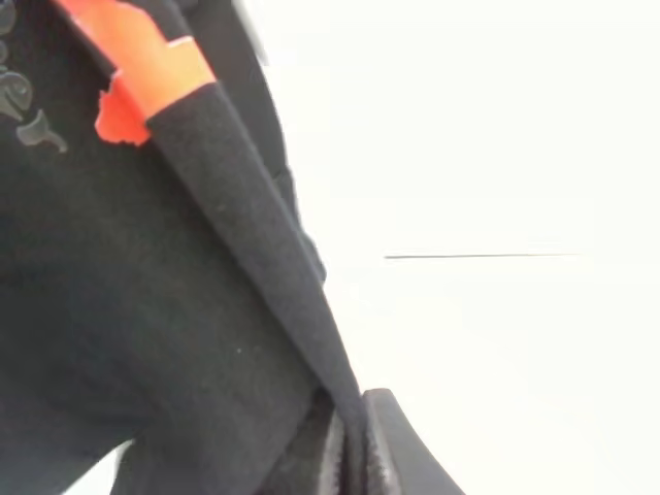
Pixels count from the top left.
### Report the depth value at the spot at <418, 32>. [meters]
0.405 meters

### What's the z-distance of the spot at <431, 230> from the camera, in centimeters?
49.2 centimeters

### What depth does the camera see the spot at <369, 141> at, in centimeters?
46.7 centimeters

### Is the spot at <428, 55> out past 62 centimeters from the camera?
no

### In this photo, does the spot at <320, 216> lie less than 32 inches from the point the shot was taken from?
yes

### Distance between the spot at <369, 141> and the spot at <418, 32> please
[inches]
3.5 inches

